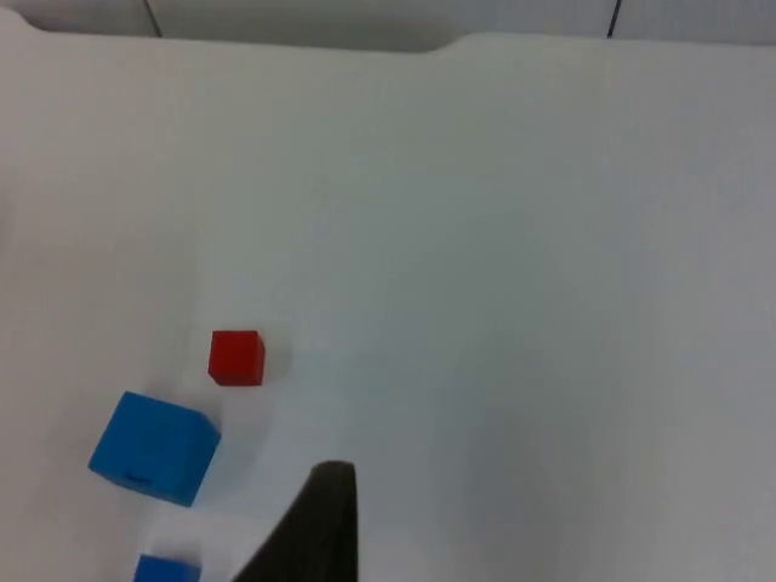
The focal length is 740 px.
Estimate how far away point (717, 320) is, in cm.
52.2
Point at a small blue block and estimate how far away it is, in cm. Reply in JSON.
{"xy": [158, 445], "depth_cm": 43.5}
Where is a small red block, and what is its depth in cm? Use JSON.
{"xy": [235, 364], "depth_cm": 48.2}
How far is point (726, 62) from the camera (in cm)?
64.1
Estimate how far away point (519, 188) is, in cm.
58.2
